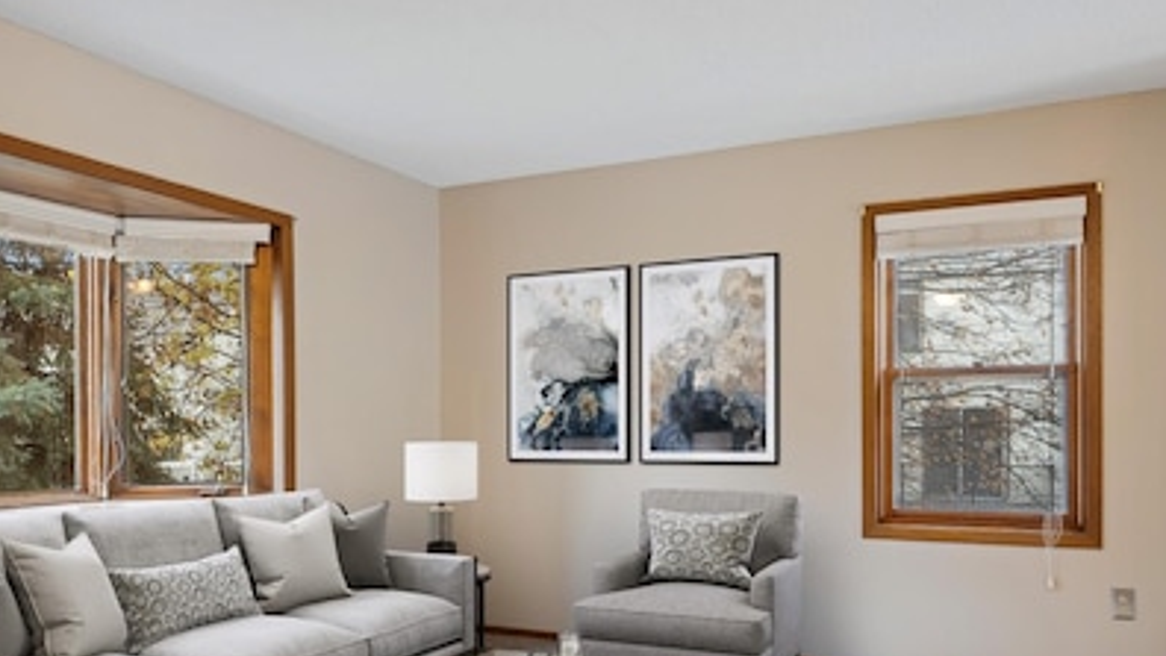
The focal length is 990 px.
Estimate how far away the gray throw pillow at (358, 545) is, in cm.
457.8
